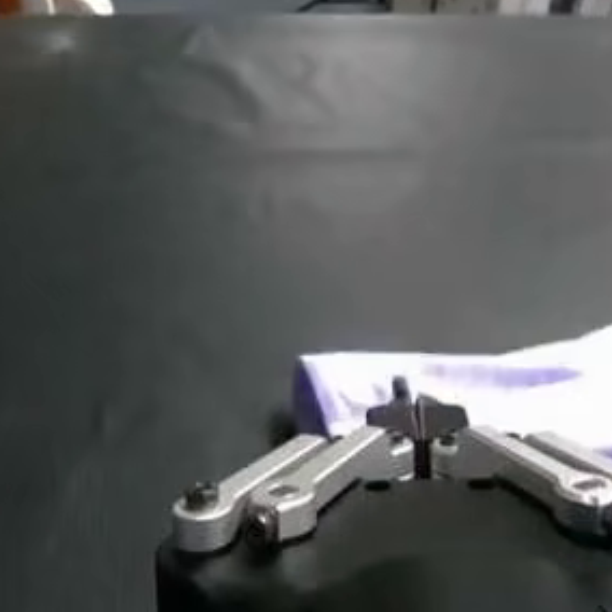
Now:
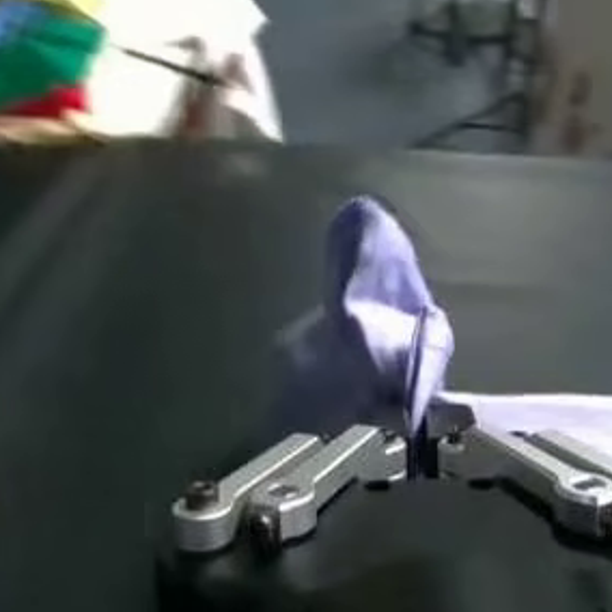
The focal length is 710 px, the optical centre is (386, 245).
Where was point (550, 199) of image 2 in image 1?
[398, 56]
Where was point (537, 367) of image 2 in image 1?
[388, 226]
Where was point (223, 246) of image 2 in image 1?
[37, 132]
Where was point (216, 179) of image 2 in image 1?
[25, 60]
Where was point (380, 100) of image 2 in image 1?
out of view
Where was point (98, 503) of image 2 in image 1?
out of view
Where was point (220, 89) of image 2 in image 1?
out of view
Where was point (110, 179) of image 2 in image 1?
out of view
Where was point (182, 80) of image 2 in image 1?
out of view
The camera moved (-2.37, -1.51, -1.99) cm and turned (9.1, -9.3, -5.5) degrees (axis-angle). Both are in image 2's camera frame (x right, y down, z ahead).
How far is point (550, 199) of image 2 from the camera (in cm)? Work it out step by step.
Match in image 1: (398, 56)
Lens distortion: small
Corrected for the turn = (398, 56) rotated by (-9.1, 9.3, 5.5) degrees = (525, 178)
Parallax in x = 525 − 550 = -25 px
Pixels from centre = 525 − 386 = 139 px
Depth = (focal length × move right − pixels from centre × move ahead) ÷ parallax = (710 × (-2.37) − 139 × (-1.99)) ÷ (-25) = (-1682.7 − (-276.61)) ÷ (-25) = -1406.09 ÷ (-25) = 56.2 cm
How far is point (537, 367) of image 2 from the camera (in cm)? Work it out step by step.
Match in image 1: (388, 226)
Lens distortion: small
Corrected for the turn = (388, 226) rotated by (-9.1, 9.3, 5.5) degrees = (501, 346)
Parallax in x = 501 − 537 = -36 px
Pixels from centre = 501 − 386 = 115 px
Depth = (focal length × move right − pixels from centre × move ahead) ÷ parallax = (710 × (-2.37) − 115 × (-1.99)) ÷ (-36) = (-1682.7 − (-228.85)) ÷ (-36) = -1453.85 ÷ (-36) = 40.4 cm
